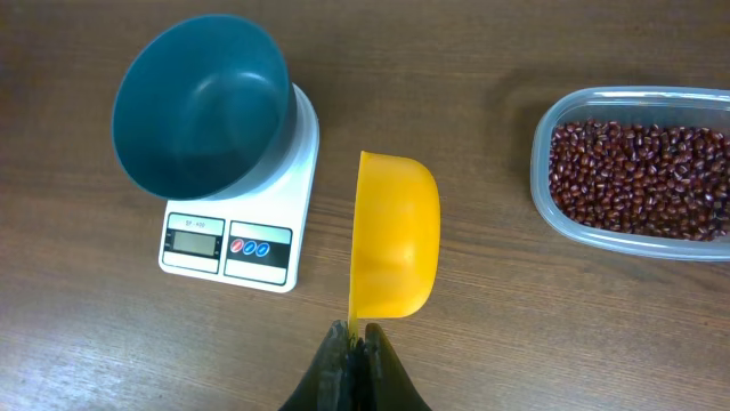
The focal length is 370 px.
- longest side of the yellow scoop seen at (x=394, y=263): 5 cm
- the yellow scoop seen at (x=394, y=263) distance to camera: 10 cm
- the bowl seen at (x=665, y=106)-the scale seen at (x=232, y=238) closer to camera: the bowl
